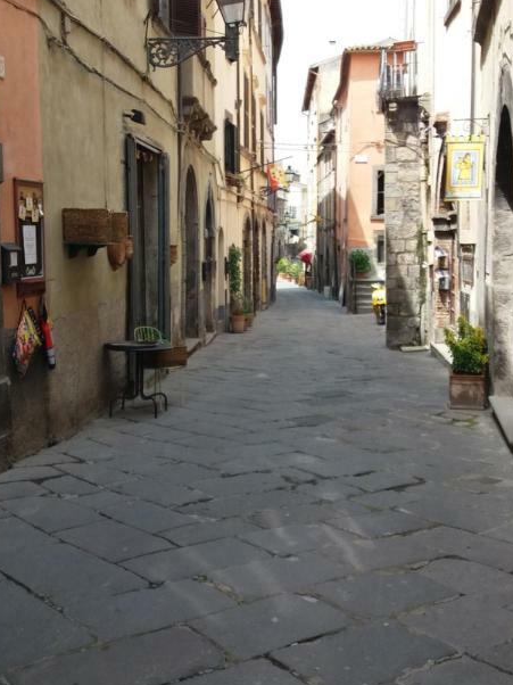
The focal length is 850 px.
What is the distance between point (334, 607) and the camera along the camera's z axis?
3314 mm

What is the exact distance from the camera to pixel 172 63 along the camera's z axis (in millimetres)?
9316

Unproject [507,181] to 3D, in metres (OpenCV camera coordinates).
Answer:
(2.15, -1.38, 7.21)

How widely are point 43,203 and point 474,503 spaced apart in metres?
3.49

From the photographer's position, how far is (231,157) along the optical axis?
1787 centimetres

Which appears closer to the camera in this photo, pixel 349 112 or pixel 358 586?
pixel 358 586

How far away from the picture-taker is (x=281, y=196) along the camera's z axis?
58751 millimetres

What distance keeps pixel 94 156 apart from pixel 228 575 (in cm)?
453

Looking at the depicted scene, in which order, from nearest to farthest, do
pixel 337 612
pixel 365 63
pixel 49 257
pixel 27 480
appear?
1. pixel 337 612
2. pixel 27 480
3. pixel 49 257
4. pixel 365 63

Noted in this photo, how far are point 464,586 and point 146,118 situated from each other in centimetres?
700

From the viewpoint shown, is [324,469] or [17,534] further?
[324,469]

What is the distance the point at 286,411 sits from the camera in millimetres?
7717

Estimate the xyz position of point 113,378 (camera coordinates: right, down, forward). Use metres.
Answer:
(-1.30, 0.32, 7.76)

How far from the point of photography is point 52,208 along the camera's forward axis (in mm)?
6161

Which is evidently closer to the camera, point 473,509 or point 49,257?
point 473,509

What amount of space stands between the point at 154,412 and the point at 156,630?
4473mm

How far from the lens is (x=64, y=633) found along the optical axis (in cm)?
310

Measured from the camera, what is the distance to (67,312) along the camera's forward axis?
21.4 ft

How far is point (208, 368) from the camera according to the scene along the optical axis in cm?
1091

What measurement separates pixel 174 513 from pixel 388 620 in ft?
5.36

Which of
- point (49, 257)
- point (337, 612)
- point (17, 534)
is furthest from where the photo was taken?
point (49, 257)

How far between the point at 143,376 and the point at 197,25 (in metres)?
4.54

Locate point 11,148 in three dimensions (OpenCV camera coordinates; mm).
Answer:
(-1565, -1242, 5417)
